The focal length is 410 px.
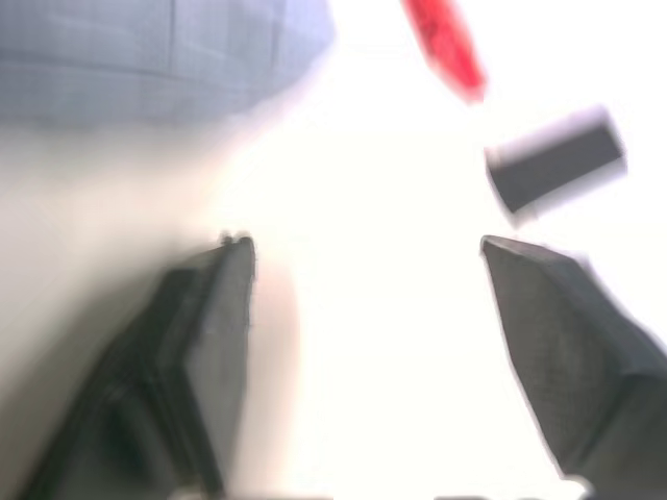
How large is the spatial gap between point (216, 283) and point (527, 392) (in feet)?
0.208

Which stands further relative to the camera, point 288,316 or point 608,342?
point 288,316

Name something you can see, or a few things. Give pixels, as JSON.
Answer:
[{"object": "grey case", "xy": [157, 52]}]

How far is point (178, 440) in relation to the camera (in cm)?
6.1

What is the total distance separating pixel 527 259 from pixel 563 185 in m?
0.420

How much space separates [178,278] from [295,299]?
0.156 ft

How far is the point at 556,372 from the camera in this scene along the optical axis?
0.069 metres

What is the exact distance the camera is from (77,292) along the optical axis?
7.3cm

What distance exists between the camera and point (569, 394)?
6.5cm

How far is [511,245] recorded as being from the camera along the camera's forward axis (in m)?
0.088

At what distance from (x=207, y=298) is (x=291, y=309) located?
50 millimetres

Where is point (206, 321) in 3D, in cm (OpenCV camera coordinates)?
(-1.9, 1.0, 6.1)

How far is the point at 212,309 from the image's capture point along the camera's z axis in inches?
2.50

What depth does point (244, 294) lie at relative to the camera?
87 mm

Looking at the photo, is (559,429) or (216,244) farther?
(216,244)

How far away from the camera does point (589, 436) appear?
0.062 meters

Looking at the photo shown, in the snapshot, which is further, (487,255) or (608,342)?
(487,255)

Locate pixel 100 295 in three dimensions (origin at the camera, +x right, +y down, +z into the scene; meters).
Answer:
(-0.044, 0.008, 0.075)
